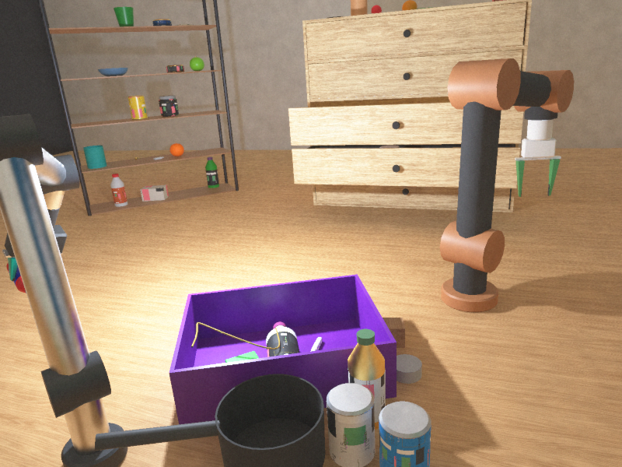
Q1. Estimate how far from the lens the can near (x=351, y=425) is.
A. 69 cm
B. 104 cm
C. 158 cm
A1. A

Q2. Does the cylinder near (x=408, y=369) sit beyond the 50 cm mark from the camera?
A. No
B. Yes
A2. B

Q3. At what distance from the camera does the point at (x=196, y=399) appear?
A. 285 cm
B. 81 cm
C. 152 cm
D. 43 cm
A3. B

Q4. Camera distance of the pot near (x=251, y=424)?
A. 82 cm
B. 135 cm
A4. A

